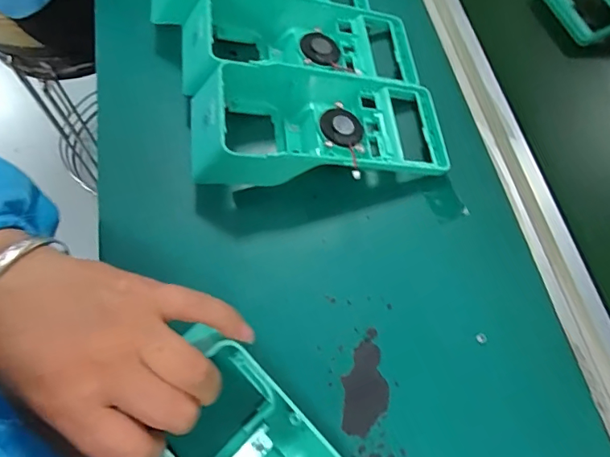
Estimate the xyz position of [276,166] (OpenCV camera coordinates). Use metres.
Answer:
(-0.019, -0.042, 0.306)

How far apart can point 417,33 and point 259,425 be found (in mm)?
348

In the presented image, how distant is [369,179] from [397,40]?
13.4 centimetres

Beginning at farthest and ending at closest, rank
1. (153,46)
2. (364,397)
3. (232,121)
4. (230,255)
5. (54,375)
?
(153,46), (232,121), (230,255), (364,397), (54,375)

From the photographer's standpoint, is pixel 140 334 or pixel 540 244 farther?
pixel 540 244

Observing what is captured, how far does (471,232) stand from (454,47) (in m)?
0.184

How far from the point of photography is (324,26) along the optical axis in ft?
1.271

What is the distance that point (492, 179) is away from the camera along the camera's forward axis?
34.9 centimetres

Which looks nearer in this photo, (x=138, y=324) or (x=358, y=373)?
(x=138, y=324)

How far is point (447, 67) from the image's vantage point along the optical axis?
398 millimetres

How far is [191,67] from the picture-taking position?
0.343 m

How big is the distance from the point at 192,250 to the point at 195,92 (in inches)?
4.69

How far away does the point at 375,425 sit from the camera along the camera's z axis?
27.6cm

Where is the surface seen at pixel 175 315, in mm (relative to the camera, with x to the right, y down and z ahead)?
(-64, 43, 225)

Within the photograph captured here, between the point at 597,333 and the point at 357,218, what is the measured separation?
0.181 m

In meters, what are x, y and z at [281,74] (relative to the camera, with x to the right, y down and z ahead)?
(-0.018, -0.114, 0.337)

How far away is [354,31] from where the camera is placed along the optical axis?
385 mm

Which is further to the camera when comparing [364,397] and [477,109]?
[477,109]

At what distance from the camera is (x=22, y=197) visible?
0.865ft

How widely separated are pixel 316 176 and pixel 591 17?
340 millimetres

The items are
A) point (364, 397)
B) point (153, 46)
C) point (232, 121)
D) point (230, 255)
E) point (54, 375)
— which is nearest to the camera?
point (54, 375)

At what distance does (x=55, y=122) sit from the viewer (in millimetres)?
1028

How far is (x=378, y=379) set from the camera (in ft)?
0.944
